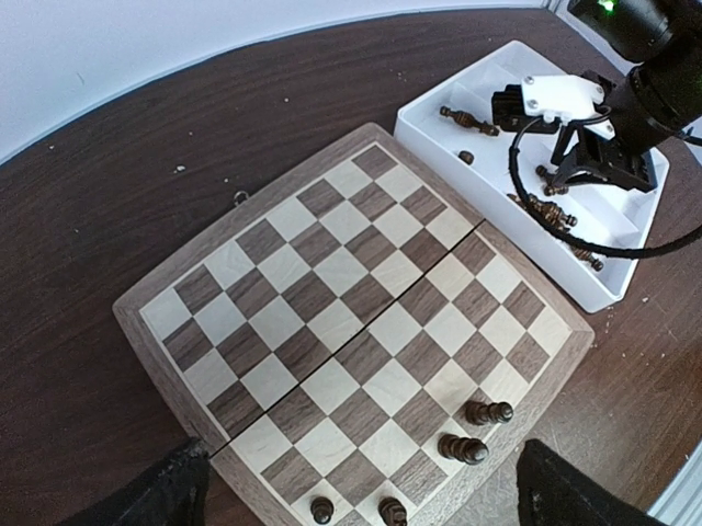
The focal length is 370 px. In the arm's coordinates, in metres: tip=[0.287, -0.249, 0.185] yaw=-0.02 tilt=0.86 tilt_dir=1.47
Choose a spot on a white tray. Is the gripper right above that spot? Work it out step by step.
White tray: pixel (615, 216)
Where the gripper would land: (344, 446)
Offset right in the image ≈ 0.275 m
Offset up in the image ≈ 0.197 m
Image right, in the arm's axes = (cos(yaw), sin(yaw)) = (cos(-0.02), sin(-0.02)) = (1.000, -0.020)
Image up, in the arm's axes = (-sin(yaw), cos(yaw)) = (0.020, 1.000)
Move = offset right × image right + offset up × image up = 0.275 × (1.000, -0.020) + 0.197 × (0.020, 1.000) = (0.279, 0.192) m
New position = tip + move = (0.287, -0.249) + (0.279, 0.192) = (0.566, -0.057) m
Length of the move = √(0.279² + 0.192²) = 0.339 m
Lined up (within 0.02 m)? 0.339 ≥ 0.02, so no
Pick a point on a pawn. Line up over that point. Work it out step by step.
Pawn: pixel (323, 509)
Where the gripper would land: (344, 446)
Offset right in the image ≈ -0.013 m
Offset up in the image ≈ -0.041 m
Image right, in the arm's axes = (cos(yaw), sin(yaw)) = (cos(-0.02), sin(-0.02)) = (1.000, -0.020)
Image up, in the arm's axes = (-sin(yaw), cos(yaw)) = (0.020, 1.000)
Move = offset right × image right + offset up × image up = -0.013 × (1.000, -0.020) + (-0.041) × (0.020, 1.000) = (-0.014, -0.041) m
New position = tip + move = (0.287, -0.249) + (-0.014, -0.041) = (0.273, -0.290) m
Length of the move = √((-0.014)² + (-0.041)²) = 0.043 m
Lined up already (within 0.02 m)? 0.043 ≥ 0.02, so no
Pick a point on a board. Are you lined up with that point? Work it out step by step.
Board: pixel (320, 334)
Where the gripper would land: (344, 446)
Offset right in the image ≈ -0.018 m
Offset up in the image ≈ 0.077 m
Image right, in the arm's axes = (cos(yaw), sin(yaw)) = (cos(-0.02), sin(-0.02)) = (1.000, -0.020)
Image up, in the arm's axes = (-sin(yaw), cos(yaw)) = (0.020, 1.000)
Move = offset right × image right + offset up × image up = -0.018 × (1.000, -0.020) + 0.077 × (0.020, 1.000) = (-0.016, 0.077) m
New position = tip + move = (0.287, -0.249) + (-0.016, 0.077) = (0.271, -0.172) m
Length of the move = √((-0.016)² + 0.077²) = 0.079 m
Lined up (within 0.02 m)? 0.079 ≥ 0.02, so no
